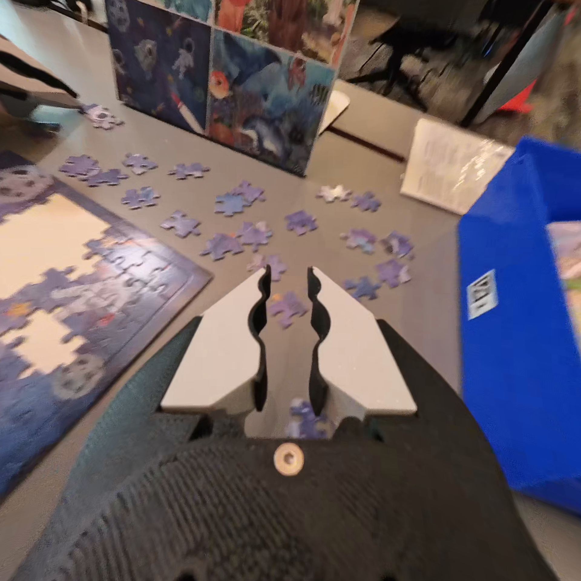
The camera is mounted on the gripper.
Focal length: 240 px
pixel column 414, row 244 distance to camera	11.7 inches
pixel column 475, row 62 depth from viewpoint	100.7 inches
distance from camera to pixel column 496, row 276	8.5 inches
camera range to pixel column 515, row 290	7.5 inches
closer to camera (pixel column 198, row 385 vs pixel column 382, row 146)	pixel column 198, row 385
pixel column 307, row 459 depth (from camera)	2.0 inches
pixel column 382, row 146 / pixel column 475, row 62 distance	139.9 inches
